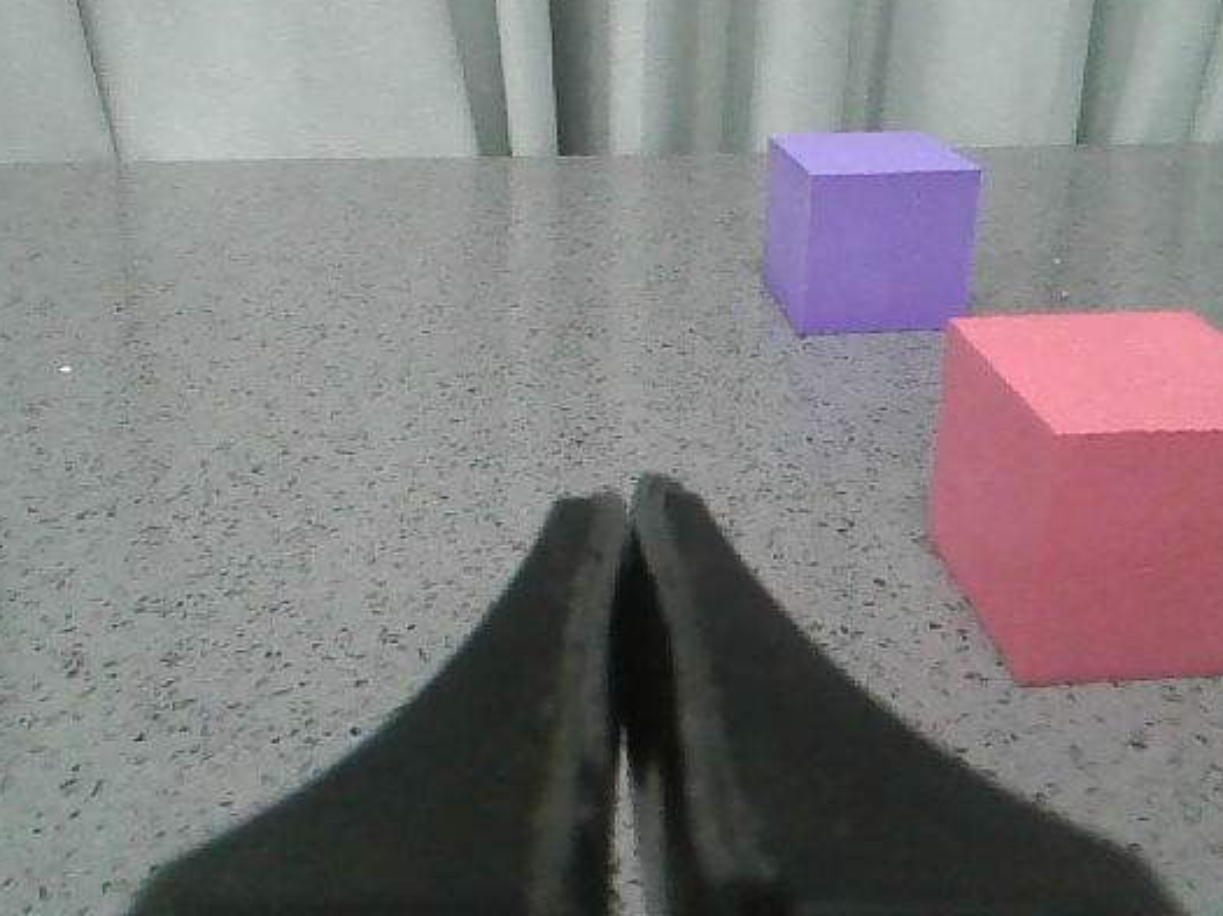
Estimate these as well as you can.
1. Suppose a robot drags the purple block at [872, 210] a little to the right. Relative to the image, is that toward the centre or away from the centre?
Away from the centre
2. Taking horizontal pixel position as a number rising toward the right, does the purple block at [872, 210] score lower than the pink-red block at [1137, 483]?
Yes
